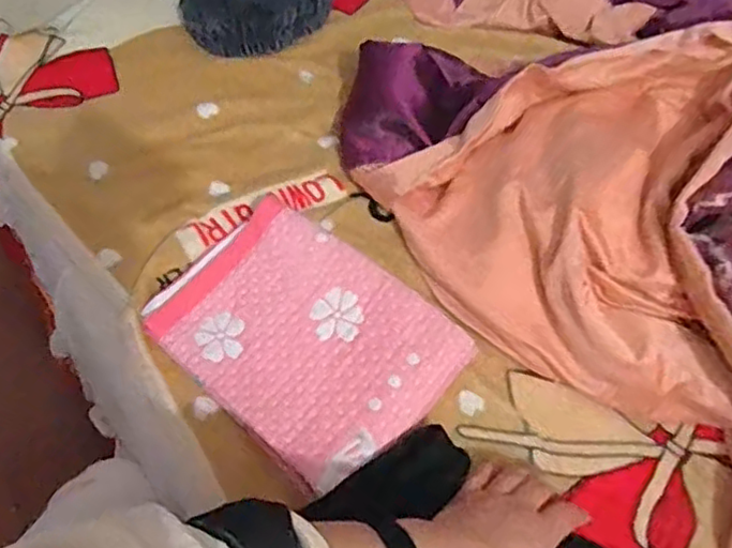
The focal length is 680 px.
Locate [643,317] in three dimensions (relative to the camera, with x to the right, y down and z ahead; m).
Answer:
(0.230, 0.035, 0.651)

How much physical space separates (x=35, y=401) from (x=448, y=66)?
953 millimetres

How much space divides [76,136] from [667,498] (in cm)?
67.8

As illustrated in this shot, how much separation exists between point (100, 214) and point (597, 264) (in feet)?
1.60

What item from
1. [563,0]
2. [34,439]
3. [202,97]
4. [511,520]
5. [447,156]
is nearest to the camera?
[511,520]

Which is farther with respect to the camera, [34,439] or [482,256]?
[34,439]

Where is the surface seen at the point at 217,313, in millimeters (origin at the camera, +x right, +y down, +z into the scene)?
(-144, 37, 636)

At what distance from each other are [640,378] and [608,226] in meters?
0.13

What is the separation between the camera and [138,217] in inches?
27.70

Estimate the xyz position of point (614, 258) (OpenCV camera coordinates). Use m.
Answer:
(0.205, -0.015, 0.640)

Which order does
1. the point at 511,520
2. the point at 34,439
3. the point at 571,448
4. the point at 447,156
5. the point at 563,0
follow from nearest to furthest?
the point at 511,520, the point at 571,448, the point at 447,156, the point at 563,0, the point at 34,439

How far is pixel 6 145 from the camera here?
74.0cm

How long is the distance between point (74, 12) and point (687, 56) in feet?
2.29

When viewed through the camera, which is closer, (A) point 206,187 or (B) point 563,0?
(A) point 206,187

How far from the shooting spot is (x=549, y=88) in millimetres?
698

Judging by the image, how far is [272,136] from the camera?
2.537ft

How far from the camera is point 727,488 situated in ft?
2.10

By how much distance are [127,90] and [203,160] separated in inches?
5.72

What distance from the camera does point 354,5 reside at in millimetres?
930

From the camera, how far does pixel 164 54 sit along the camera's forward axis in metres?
0.81

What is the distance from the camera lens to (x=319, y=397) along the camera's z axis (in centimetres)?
60.7

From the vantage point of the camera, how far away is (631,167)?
2.176 ft
